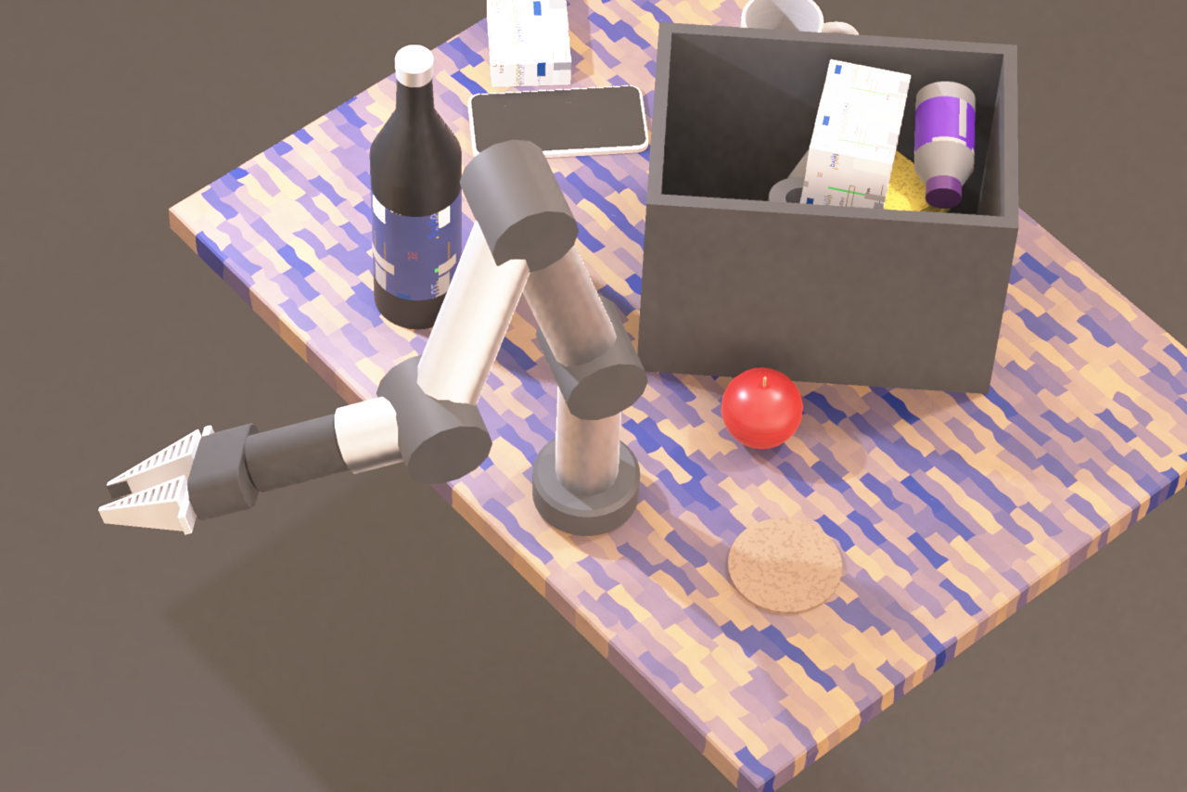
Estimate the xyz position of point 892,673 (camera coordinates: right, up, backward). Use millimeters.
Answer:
(240, -223, -3024)

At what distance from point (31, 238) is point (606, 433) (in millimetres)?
1389

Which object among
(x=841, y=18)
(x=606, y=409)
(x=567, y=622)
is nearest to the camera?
(x=606, y=409)

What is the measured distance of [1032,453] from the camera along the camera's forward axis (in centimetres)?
316.1

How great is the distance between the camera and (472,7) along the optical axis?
14.649 feet

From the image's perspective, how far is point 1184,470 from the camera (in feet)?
10.358

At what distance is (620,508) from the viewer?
3.079 m

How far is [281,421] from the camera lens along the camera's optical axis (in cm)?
408.6

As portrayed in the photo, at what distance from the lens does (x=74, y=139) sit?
4323 mm

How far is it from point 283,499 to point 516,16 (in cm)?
81.1

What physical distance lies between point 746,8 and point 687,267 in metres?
0.355

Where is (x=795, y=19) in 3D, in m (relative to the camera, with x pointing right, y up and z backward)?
(0.181, 0.338, -3.382)

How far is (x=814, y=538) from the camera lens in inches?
121.95

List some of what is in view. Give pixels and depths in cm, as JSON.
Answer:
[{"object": "coaster", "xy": [784, 566], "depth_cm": 308.0}, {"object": "box", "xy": [529, 43], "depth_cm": 338.6}]

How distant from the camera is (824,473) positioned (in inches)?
123.74

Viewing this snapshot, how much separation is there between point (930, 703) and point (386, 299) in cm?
95.0

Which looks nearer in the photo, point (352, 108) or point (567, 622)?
point (352, 108)

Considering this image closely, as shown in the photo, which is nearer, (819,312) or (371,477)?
(819,312)
